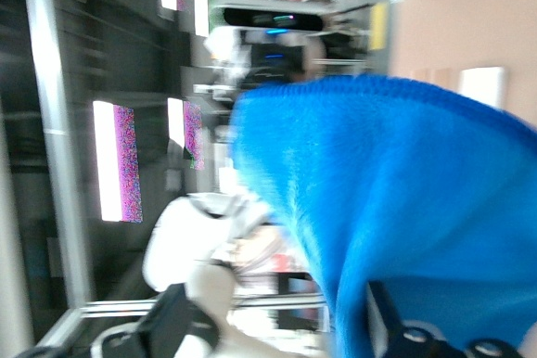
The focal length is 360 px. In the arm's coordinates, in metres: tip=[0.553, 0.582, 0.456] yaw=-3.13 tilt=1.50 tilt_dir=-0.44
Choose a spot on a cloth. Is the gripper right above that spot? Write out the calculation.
Cloth: pixel (415, 187)
Spot straight below the gripper: right of the picture
Error right in the picture ≈ 0.040 m, after correcting for the viewing angle (in raw pixels, the point is left of the landing spot)
Error up in the picture ≈ 0.039 m
Picture right, in the arm's axes = (cos(yaw), sin(yaw)) = (cos(-3.13), sin(-3.13)) = (-1.000, -0.012)
Picture up, in the arm's axes = (-sin(yaw), cos(yaw)) = (0.012, -1.000)
Move = error right × picture right + error up × picture up = 0.040 × (-1.000, -0.012) + 0.039 × (0.012, -1.000) = (-0.040, -0.039) m
Goal = tip + move = (0.553, 0.582) + (-0.040, -0.039) = (0.513, 0.543) m
Length of the move = √((-0.040)² + (-0.039)²) = 0.056 m
Lined up (within 0.02 m)? 0.056 ≥ 0.02, so no
